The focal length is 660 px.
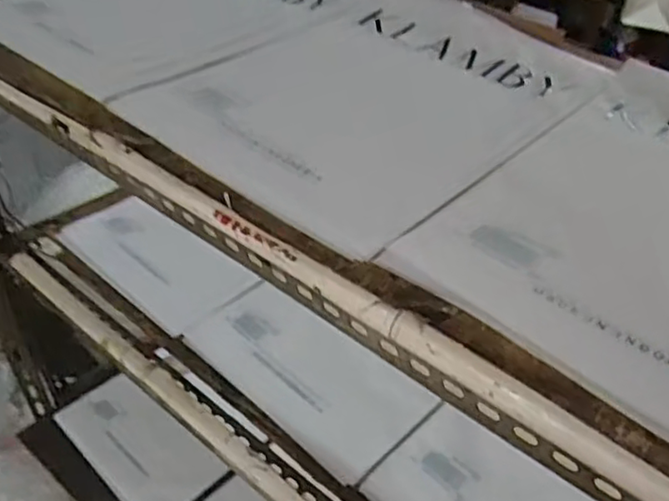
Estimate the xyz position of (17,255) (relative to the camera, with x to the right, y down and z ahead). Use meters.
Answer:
(-0.455, 0.007, 0.953)

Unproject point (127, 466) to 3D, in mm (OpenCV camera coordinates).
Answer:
(-343, 357, 1099)

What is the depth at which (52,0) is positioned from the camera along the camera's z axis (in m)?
0.759

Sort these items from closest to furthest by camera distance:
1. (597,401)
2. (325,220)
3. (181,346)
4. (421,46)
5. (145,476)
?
1. (597,401)
2. (325,220)
3. (421,46)
4. (181,346)
5. (145,476)

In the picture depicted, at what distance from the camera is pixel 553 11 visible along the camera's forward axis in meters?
2.211

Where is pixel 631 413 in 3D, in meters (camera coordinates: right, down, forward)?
(0.163, 0.090, 0.362)

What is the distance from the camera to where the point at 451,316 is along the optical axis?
0.409 m

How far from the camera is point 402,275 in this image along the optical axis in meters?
0.437

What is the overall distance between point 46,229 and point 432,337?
77.9 cm

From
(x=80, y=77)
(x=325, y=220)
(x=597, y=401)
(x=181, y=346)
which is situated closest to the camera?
(x=597, y=401)

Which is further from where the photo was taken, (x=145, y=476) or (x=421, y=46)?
(x=145, y=476)

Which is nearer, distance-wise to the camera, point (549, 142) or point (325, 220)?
point (325, 220)

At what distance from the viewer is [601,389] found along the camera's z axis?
37.1 centimetres

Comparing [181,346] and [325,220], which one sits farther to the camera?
[181,346]

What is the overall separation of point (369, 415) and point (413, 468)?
0.253 ft

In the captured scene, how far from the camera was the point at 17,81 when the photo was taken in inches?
23.78

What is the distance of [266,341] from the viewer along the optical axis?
2.737 ft

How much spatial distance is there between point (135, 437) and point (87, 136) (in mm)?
733

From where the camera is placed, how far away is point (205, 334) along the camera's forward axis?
0.852 m

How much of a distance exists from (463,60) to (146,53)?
0.334 metres

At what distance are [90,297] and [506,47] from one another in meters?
0.619

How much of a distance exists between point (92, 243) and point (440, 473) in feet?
1.941

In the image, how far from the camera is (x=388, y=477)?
0.707 meters
